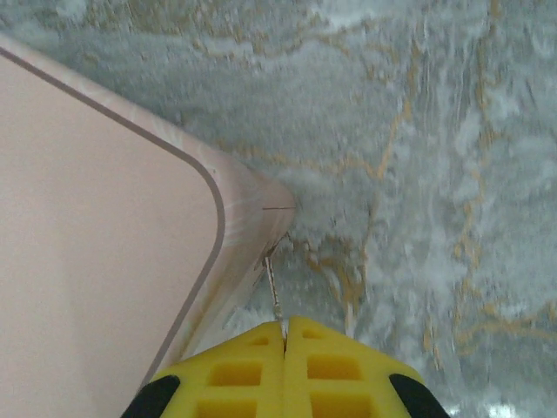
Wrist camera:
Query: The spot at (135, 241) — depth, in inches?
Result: 2.7 in, roughly.
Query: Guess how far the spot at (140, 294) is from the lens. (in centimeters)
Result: 6.9 cm or so.
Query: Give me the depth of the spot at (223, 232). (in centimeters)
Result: 6.7 cm or so.
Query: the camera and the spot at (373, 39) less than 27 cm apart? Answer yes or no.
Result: Yes
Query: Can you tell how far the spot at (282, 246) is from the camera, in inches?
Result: Maybe 5.9 in.
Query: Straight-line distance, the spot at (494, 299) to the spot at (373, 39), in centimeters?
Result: Roughly 11.6 cm.
